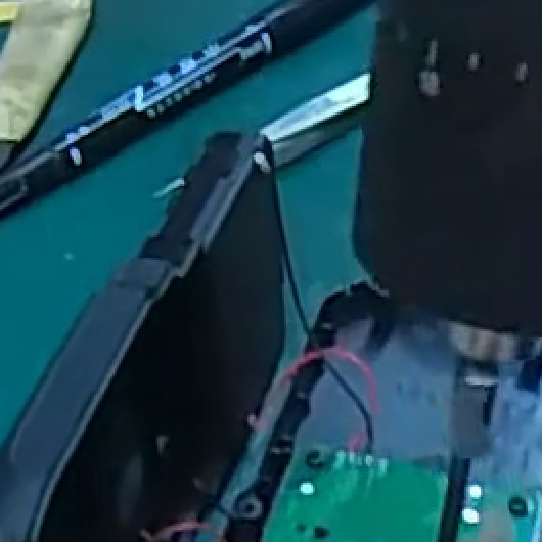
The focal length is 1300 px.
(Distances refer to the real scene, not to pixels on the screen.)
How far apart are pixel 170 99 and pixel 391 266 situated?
0.184 m

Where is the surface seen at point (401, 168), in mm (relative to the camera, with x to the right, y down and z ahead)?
(14, -11, 135)

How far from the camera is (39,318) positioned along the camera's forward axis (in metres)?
0.275

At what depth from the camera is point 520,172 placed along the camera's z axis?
0.127 meters

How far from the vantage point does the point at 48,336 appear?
0.895 ft

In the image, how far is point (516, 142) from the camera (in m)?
0.126

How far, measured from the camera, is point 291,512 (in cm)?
22.7

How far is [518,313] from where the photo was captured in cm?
13.6

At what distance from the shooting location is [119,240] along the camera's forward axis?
0.288 metres

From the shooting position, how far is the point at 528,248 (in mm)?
131

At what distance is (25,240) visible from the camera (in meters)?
0.290

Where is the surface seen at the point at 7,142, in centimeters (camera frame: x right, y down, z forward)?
(-6.3, -3.1, 30.8)

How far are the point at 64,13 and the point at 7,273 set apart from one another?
86mm

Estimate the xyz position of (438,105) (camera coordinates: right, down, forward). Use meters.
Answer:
(0.017, -0.016, 0.129)
